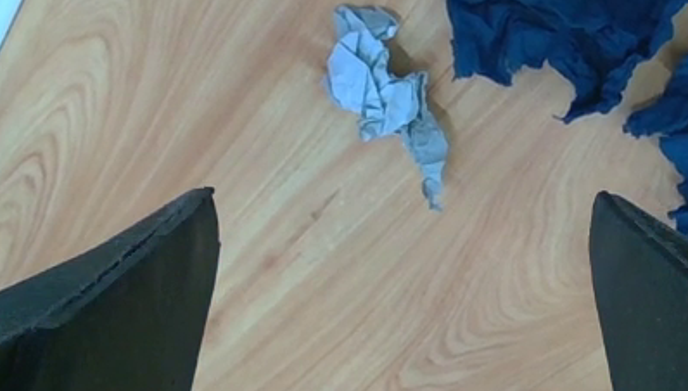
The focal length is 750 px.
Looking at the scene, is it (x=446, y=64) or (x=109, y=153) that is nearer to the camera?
(x=446, y=64)

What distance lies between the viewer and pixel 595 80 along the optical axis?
241 mm

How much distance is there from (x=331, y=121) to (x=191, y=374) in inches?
7.21

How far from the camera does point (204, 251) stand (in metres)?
0.144

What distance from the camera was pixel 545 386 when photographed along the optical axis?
31.4 cm

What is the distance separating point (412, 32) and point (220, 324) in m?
0.187

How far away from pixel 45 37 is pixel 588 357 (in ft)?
0.931

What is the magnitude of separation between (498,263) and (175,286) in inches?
7.72

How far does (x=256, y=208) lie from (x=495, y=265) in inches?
4.39

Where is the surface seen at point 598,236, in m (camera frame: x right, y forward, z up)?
(0.048, 0.139, -0.008)

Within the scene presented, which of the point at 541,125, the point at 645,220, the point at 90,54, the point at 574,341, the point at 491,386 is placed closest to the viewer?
the point at 645,220

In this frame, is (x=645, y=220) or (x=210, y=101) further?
(x=210, y=101)

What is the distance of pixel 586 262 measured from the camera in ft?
0.926

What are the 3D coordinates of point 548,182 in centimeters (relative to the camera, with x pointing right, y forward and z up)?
(7.7, 27.6, 0.5)

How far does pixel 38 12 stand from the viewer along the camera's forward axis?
1.171 feet

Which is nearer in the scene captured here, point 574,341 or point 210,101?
point 574,341

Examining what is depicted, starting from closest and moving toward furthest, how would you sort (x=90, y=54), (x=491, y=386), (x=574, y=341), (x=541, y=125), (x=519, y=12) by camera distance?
(x=519, y=12), (x=541, y=125), (x=574, y=341), (x=491, y=386), (x=90, y=54)

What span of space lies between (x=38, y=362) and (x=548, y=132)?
8.59 inches

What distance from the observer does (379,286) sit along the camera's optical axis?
0.332 meters

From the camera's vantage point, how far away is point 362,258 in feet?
1.082

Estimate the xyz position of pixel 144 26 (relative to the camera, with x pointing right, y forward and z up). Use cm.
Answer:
(-8.8, 33.2, 7.5)

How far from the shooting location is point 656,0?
0.715 ft

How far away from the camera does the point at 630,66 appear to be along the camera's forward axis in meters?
0.224
